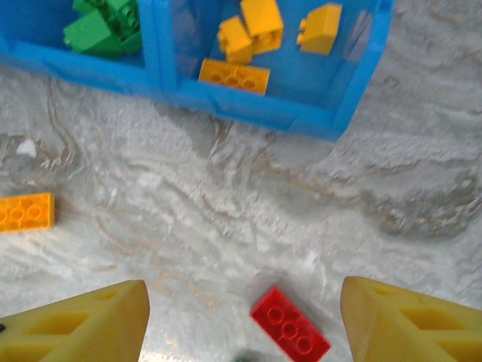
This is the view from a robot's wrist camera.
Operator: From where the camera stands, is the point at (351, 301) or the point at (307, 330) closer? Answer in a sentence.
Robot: The nearer to the camera, of the point at (351, 301) and the point at (307, 330), is the point at (351, 301).
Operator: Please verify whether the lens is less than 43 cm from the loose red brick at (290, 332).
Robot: yes
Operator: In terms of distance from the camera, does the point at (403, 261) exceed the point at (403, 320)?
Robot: yes
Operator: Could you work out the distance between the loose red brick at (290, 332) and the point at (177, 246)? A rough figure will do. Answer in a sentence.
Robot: distance from the loose red brick at (290, 332) to the point at (177, 246) is roughly 12 cm
